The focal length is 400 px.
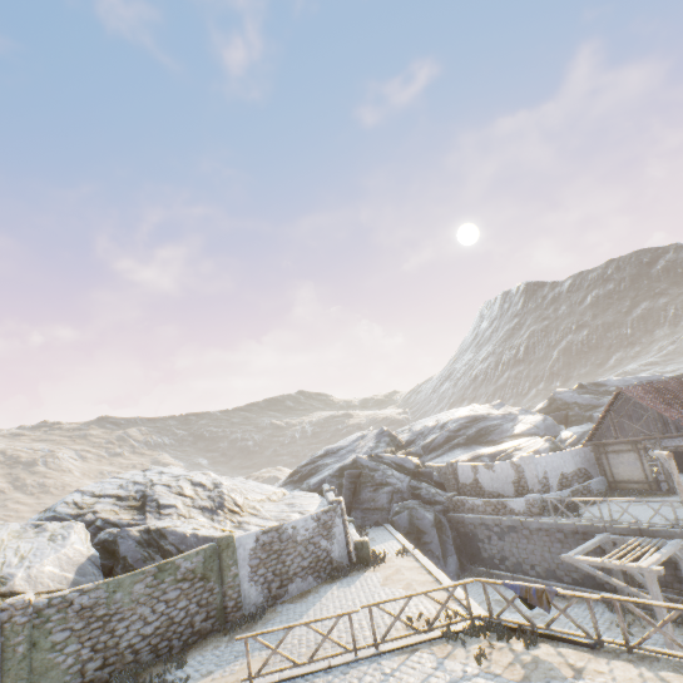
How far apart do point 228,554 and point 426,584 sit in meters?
7.77

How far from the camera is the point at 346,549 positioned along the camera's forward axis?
19.0 metres

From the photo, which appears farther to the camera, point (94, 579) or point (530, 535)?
point (530, 535)

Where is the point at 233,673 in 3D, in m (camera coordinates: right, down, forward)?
(-3.11, 9.72, 11.44)

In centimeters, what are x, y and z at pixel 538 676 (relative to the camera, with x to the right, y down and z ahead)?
(443, 757, 863)

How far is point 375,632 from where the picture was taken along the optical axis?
36.4 ft

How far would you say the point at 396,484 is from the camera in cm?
2777

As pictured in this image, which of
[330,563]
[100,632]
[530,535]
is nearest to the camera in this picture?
[100,632]

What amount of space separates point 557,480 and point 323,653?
17240 millimetres

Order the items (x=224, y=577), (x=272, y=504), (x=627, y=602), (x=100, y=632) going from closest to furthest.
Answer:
(x=627, y=602), (x=100, y=632), (x=224, y=577), (x=272, y=504)

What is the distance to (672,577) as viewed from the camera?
611 inches

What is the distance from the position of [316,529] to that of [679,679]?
13.5 meters

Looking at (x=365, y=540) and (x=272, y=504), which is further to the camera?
(x=272, y=504)

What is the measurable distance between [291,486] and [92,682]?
84.3ft

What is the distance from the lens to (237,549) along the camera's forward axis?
15.9 meters

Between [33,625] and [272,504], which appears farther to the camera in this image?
[272,504]

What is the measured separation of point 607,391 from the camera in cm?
4031

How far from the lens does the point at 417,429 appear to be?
1646 inches

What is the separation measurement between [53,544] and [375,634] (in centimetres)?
1283

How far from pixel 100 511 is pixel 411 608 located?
53.4 feet

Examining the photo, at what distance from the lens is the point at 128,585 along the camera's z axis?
13405mm

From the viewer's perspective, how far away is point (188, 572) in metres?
14.6

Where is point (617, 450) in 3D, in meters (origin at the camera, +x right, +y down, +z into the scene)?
(16.17, 6.52, 22.77)
